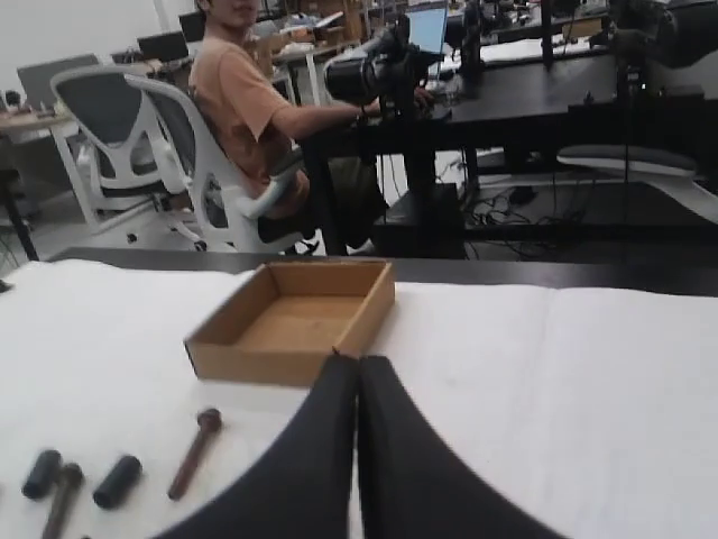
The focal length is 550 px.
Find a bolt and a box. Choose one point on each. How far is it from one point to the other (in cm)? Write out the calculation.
Bolt: at (194, 451), depth: about 41.1 cm
Box: at (264, 366), depth: about 47.3 cm
Gap across the image: about 6.3 cm
Depth gap = 47.3 - 41.1 = 6.2 cm
Straight-line distance = sqrt(gap across the image^2 + depth gap^2) = sqrt(6.3^2 + 6.2^2) = 8.8 cm
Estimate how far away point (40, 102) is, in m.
4.22
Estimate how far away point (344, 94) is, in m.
1.18
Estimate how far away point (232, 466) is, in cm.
40.2
